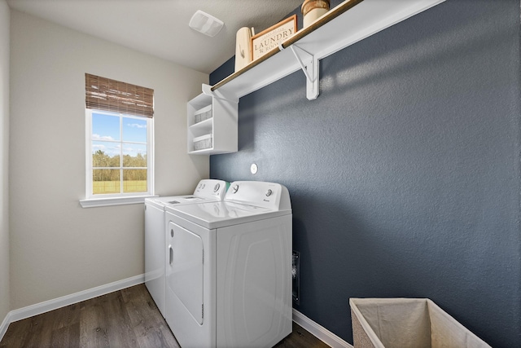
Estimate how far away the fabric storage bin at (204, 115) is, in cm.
242.5
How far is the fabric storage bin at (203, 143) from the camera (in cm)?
236.1
